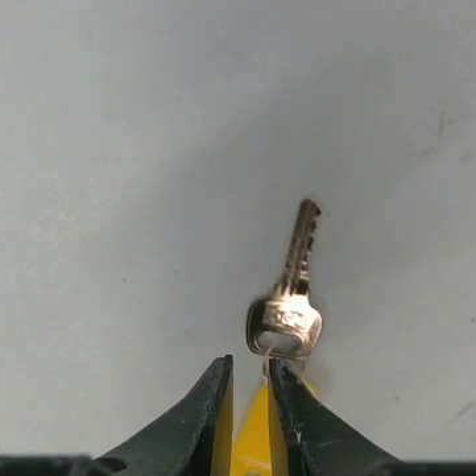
(1) Would lining up on the silver key at column 284, row 325 mean heading right?
Solution: yes
(2) Measured only along the gripper's pointing direction, how far away from the fingertips is the silver key at column 284, row 325? Reply in plain English.
Solution: The silver key at column 284, row 325 lies ahead of the gripper tips, along the gripper axis, by 2.3 centimeters.
(3) Measure how far the yellow tag at column 252, row 450 is from the gripper's fingertips. Reply in plain English.
Solution: From the fingertips, the distance to the yellow tag at column 252, row 450 comes to 4.5 centimeters.
